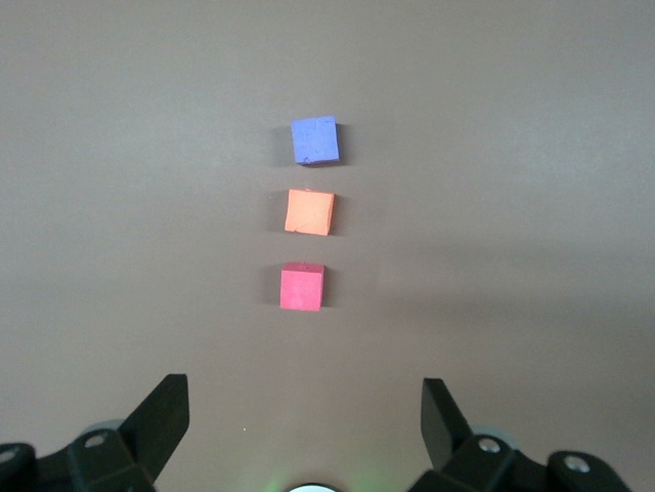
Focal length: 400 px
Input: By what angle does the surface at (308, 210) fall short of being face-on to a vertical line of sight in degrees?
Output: 1
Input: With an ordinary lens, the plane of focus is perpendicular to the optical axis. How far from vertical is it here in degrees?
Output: 81
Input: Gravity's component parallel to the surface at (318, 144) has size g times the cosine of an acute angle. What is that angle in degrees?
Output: 89
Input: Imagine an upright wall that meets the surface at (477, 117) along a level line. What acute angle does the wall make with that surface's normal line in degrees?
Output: 0
